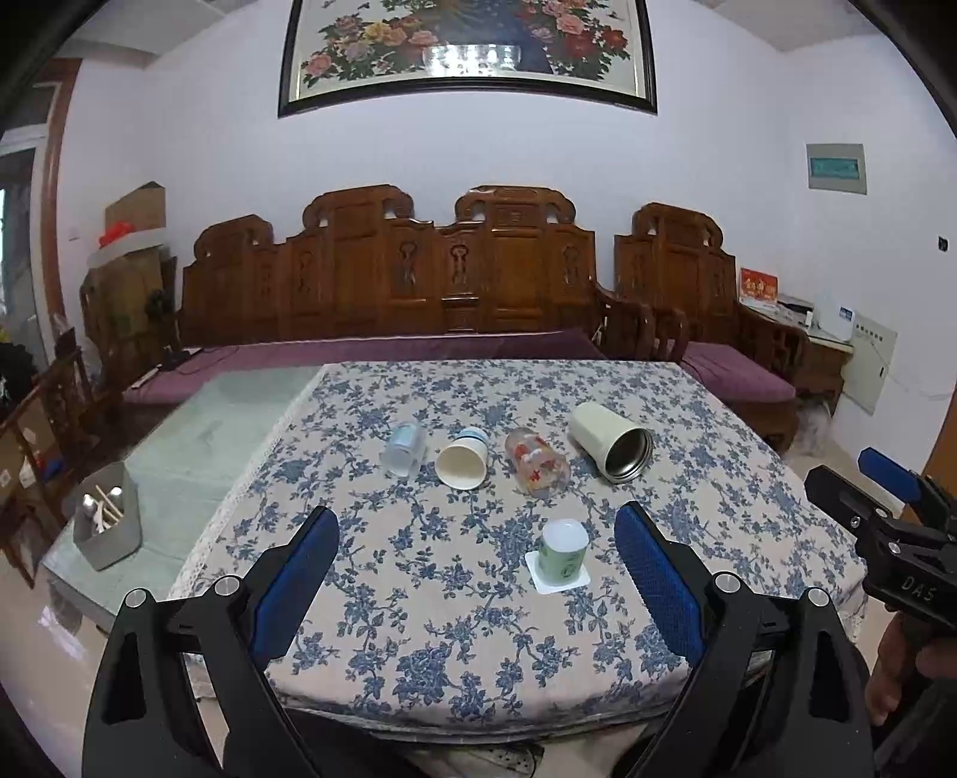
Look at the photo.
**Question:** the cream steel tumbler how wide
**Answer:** 8 cm

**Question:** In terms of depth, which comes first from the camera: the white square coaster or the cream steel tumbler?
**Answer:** the white square coaster

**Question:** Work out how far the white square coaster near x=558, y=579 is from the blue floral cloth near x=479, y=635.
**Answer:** 10 cm

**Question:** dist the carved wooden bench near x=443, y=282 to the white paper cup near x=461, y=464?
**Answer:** 119 cm

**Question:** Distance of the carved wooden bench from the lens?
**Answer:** 151 cm

